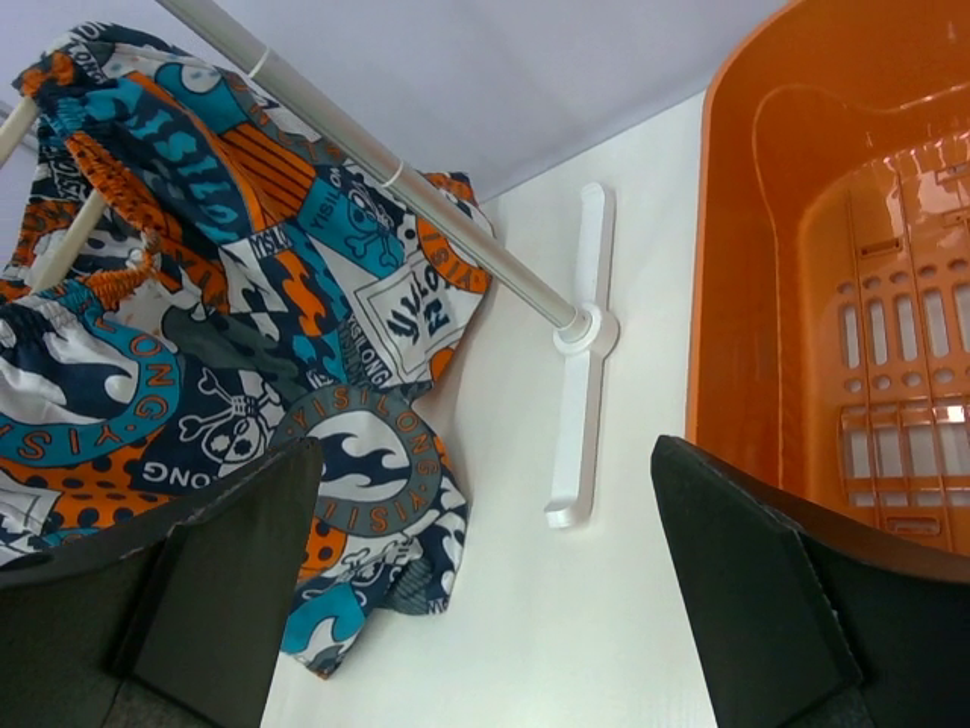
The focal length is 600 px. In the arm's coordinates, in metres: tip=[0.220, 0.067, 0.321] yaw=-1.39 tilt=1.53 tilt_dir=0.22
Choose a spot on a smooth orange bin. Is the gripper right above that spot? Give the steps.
Smooth orange bin: at (829, 348)
Spot straight below the gripper: (820, 648)
Error right in the image ≈ 0.066 m
Error up in the image ≈ 0.178 m
Image right, in the arm's axes = (cos(yaw), sin(yaw)) = (cos(-1.39), sin(-1.39)) = (0.180, -0.984)
Image up, in the arm's axes = (-sin(yaw), cos(yaw)) = (0.984, 0.180)
Move = error right · image right + error up · image up = 0.066 · (0.180, -0.984) + 0.178 · (0.984, 0.180) = (0.187, -0.033) m
New position = tip + move = (0.220, 0.067) + (0.187, -0.033) = (0.407, 0.034) m
Length of the move = √(0.187² + (-0.033)²) = 0.190 m
Lined up (within 0.02 m)? 0.190 ≥ 0.02, so no
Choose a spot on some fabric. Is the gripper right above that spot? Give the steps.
Fabric: at (253, 302)
Spot straight below the gripper: (820, 648)
Error right in the image ≈ -0.299 m
Error up in the image ≈ 0.269 m
Image right, in the arm's axes = (cos(yaw), sin(yaw)) = (cos(-1.39), sin(-1.39)) = (0.180, -0.984)
Image up, in the arm's axes = (-sin(yaw), cos(yaw)) = (0.984, 0.180)
Move = error right · image right + error up · image up = -0.299 · (0.180, -0.984) + 0.269 · (0.984, 0.180) = (0.211, 0.343) m
New position = tip + move = (0.220, 0.067) + (0.211, 0.343) = (0.431, 0.410) m
Length of the move = √(0.211² + 0.343²) = 0.403 m
Lined up (within 0.02 m)? 0.403 ≥ 0.02, so no
